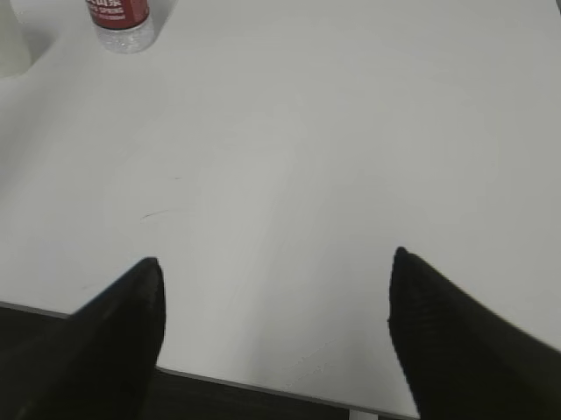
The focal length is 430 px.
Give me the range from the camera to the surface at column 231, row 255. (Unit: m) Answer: 0.354 meters from the camera.
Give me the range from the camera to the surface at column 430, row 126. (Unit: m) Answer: 0.445 meters from the camera.
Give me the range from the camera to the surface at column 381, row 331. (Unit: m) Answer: 0.323 meters from the camera.
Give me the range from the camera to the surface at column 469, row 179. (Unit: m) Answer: 0.407 meters from the camera.
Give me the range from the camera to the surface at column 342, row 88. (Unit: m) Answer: 0.471 meters from the camera.
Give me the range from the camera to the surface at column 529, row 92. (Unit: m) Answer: 0.479 meters from the camera.
